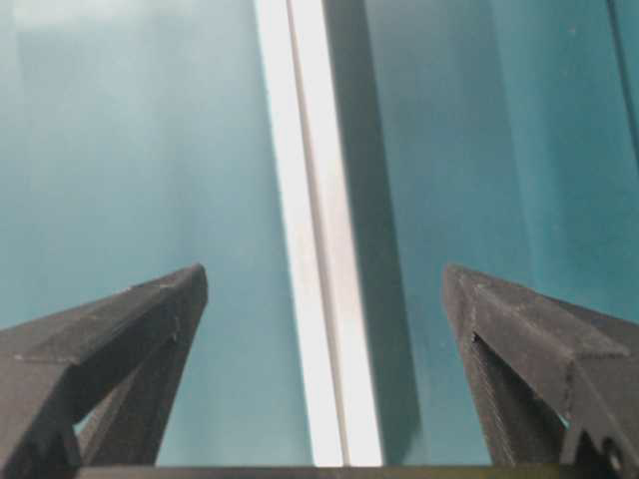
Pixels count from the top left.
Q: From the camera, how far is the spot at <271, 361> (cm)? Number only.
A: 34.7
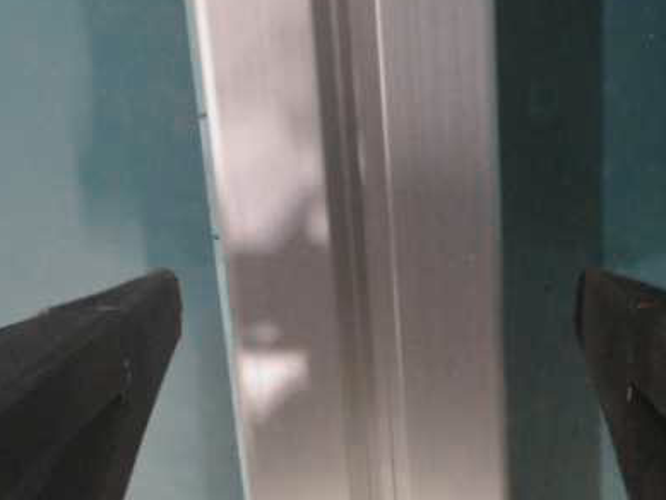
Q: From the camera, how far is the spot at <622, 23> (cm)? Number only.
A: 16.3
